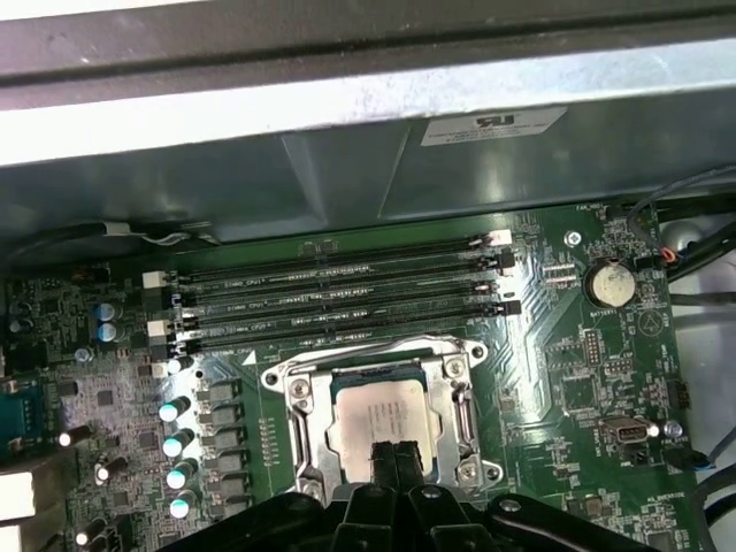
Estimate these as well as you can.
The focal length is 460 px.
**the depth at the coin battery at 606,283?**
roughly 21.0 cm

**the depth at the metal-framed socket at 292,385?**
roughly 20.2 cm

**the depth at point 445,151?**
roughly 11.7 cm

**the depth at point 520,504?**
roughly 10.8 cm

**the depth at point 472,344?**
roughly 21.1 cm

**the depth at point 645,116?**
roughly 10.9 cm

